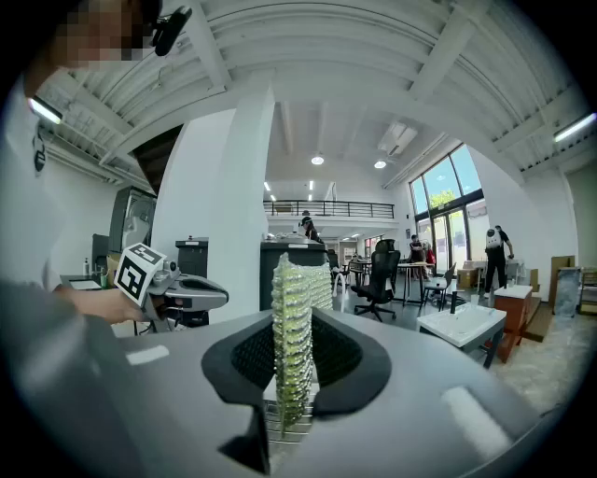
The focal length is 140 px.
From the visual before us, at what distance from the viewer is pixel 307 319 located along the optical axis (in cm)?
8.4

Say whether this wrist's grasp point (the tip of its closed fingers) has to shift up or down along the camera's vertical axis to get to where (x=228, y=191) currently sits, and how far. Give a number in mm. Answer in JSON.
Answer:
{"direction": "up", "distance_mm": 289}

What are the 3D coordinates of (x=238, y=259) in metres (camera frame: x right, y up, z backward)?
(-0.282, -0.098, -0.632)

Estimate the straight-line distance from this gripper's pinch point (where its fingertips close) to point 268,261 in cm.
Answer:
82.1

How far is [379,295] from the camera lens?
1.56 m

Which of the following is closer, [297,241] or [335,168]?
[297,241]

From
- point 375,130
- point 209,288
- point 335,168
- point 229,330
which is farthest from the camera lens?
point 335,168

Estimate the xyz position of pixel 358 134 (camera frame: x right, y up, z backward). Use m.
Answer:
(2.200, 3.747, -4.187)

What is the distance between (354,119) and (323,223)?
4172 mm

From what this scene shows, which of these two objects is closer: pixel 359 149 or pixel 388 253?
pixel 388 253

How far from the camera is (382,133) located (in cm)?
389.3

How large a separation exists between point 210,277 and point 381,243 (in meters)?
1.80

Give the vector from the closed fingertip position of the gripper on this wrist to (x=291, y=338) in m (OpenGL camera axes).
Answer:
(0.003, -0.008, 0.032)

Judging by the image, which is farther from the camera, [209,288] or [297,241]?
[297,241]

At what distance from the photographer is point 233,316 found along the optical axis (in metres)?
0.61

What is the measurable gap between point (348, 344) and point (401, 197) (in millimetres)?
7485

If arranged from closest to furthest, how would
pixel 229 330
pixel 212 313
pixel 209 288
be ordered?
pixel 229 330
pixel 209 288
pixel 212 313

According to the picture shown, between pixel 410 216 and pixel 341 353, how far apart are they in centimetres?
696.9

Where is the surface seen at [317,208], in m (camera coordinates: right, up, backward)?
(0.884, 1.332, -6.190)

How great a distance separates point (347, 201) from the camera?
20.184 feet

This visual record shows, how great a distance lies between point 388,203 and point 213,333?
25.281 ft

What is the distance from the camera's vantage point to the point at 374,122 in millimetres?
3543

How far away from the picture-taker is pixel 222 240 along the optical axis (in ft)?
2.07

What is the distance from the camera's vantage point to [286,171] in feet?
18.94

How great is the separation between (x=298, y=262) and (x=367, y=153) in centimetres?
623.4

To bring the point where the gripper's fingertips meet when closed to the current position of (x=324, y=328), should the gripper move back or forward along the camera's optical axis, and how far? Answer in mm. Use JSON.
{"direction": "back", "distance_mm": 28}

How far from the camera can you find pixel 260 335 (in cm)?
7.0
